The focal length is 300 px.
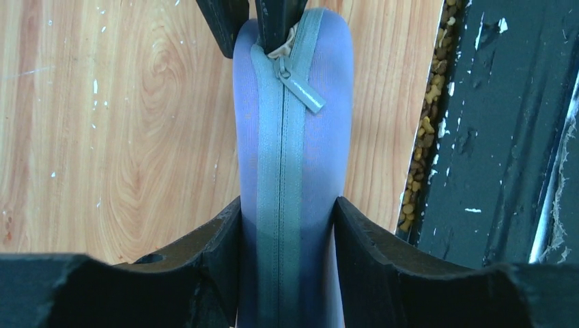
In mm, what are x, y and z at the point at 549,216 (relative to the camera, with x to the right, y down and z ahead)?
(142, 28, 162)

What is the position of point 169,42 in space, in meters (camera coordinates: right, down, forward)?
(-0.081, -0.080, 0.189)

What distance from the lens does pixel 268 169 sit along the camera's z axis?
0.111m

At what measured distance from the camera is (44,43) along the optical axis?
201 mm

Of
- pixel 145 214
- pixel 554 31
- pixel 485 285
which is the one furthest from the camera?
pixel 145 214

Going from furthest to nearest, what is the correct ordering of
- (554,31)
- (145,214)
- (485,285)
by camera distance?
(145,214), (554,31), (485,285)

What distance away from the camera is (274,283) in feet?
0.371

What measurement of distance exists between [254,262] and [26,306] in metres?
0.088

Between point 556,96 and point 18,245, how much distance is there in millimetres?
364

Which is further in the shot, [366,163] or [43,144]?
[43,144]

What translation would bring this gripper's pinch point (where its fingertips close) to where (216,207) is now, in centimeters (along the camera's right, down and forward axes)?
(-5.0, 0.9, 4.3)

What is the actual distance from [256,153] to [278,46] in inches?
1.59

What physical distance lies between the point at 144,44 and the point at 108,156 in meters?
0.079

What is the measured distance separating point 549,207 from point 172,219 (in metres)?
0.226

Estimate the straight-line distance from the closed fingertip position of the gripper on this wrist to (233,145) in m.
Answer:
0.062

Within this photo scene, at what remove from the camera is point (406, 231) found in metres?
0.180

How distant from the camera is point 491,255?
0.560ft

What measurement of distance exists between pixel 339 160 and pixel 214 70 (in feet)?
0.365

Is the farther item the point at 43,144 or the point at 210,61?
the point at 43,144

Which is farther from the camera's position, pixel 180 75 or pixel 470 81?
pixel 180 75

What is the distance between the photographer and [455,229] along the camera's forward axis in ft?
0.569

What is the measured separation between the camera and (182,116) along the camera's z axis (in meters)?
0.191

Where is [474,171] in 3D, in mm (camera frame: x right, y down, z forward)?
(104, 2, 170)

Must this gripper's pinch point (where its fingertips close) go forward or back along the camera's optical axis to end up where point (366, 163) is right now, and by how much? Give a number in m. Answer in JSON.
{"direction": "forward", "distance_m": 0.028}

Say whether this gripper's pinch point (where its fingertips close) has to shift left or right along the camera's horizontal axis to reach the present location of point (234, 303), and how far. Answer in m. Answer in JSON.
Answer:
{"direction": "left", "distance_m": 0.021}

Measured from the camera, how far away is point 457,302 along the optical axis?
44 millimetres

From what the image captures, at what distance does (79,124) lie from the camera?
20.1 cm
